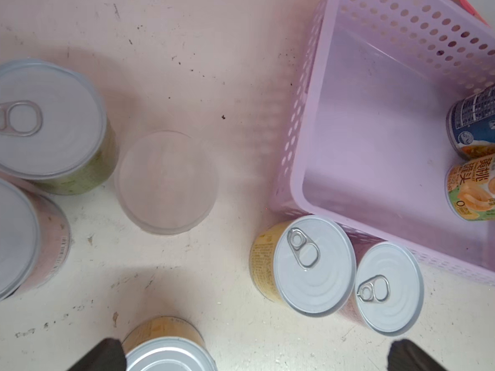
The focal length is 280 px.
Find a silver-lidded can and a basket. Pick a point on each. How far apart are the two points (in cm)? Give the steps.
Silver-lidded can: pixel (38, 129), depth ≈ 17.5 cm
Basket: pixel (399, 53), depth ≈ 36.0 cm
Offset across the image ≈ 34.9 cm
Depth offset = 36.0 - 17.5 = 18.5 cm
Straight-line distance = √(offset across the image² + depth offset²) = √(34.9² + 18.5²) = 39.5 cm
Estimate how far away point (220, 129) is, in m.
0.276
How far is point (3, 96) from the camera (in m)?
0.172
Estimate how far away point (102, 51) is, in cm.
25.3
